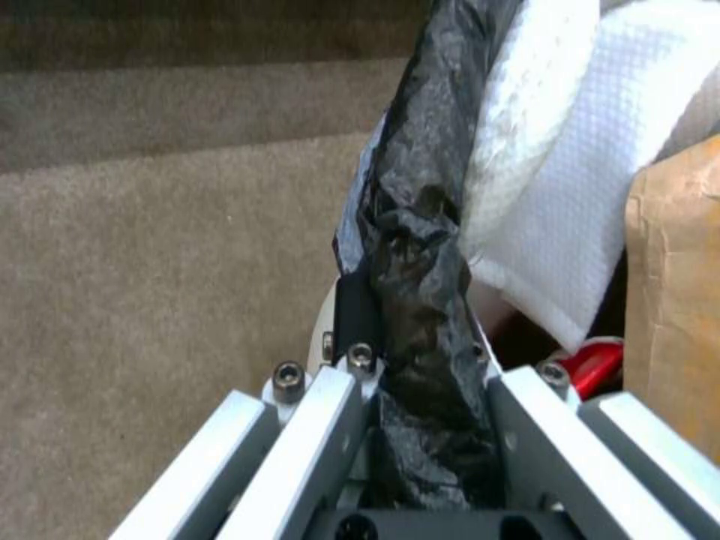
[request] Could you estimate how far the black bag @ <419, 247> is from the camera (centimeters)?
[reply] 10.4 cm
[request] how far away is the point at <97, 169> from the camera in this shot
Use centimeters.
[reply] 44.6 cm
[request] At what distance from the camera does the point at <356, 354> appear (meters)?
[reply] 0.101 m
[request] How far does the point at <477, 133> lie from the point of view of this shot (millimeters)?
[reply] 123 mm
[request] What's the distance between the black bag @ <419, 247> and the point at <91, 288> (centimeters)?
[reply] 42.5 cm
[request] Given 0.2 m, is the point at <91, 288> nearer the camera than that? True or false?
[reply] False
